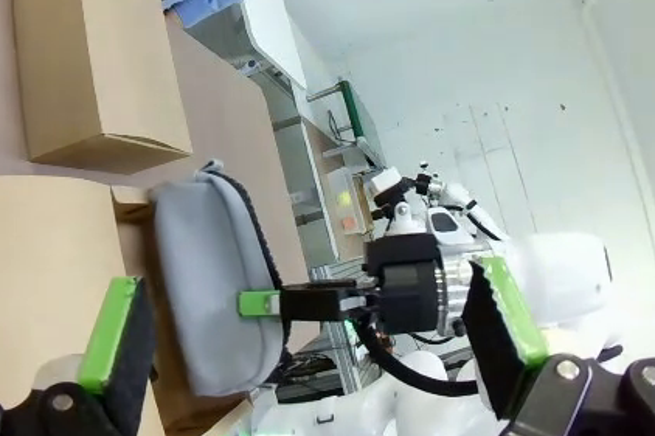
Q1. Report the longest visible dimension of the pencil case. Answer in centimetres. Return JSON.
A1. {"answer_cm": 20.3}

Q2. Need depth of the smaller closed cardboard box from the camera. Answer in centimetres. Return JSON.
A2. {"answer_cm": 47.3}

Q3. From where this photo was taken, how far away is the pencil case in centimetres? Return JSON.
A3. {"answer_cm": 49.3}

Q4. 5.7 centimetres wide hole, the pencil case pass or not
Return JSON.
A4. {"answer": false}

